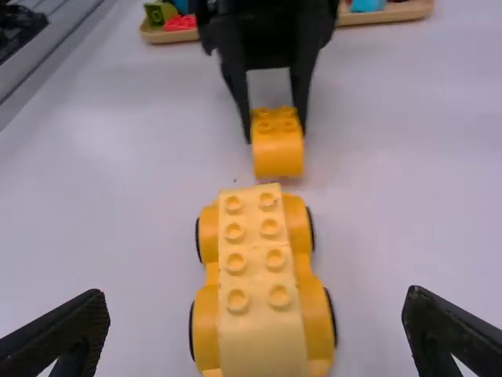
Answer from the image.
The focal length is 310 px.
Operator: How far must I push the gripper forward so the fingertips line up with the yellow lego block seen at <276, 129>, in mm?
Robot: 126 mm
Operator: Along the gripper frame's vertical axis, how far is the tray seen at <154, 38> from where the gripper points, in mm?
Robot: up by 78 mm
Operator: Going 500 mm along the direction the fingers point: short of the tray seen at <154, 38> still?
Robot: no
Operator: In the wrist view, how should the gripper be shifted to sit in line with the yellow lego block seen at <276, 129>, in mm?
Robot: right by 14 mm / up by 22 mm
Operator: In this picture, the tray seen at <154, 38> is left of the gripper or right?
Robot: left
